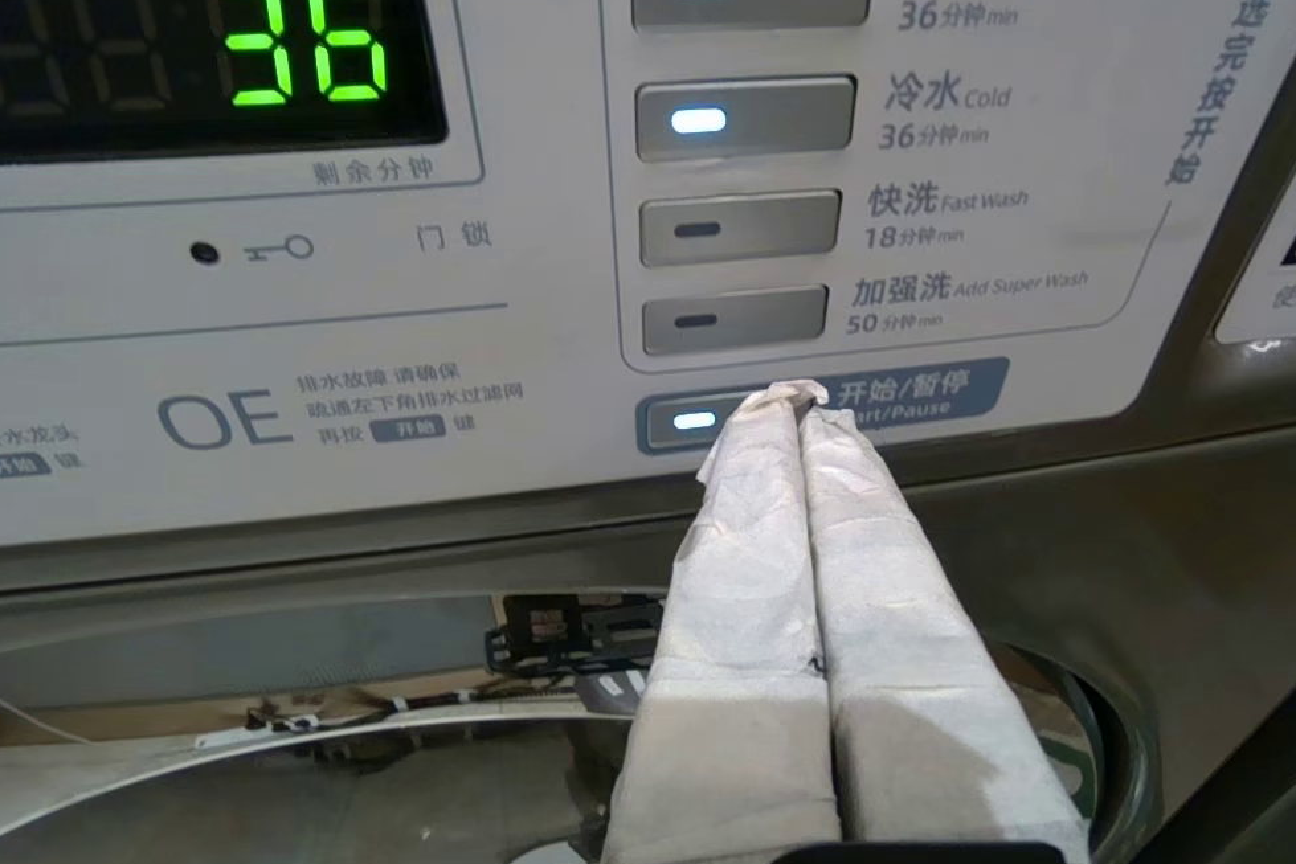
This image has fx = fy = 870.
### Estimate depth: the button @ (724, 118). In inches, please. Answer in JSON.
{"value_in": 3.9}

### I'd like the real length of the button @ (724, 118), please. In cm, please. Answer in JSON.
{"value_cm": 2.5}

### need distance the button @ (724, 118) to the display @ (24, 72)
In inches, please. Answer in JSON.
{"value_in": 2.9}

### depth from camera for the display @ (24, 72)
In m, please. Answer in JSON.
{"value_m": 0.089}

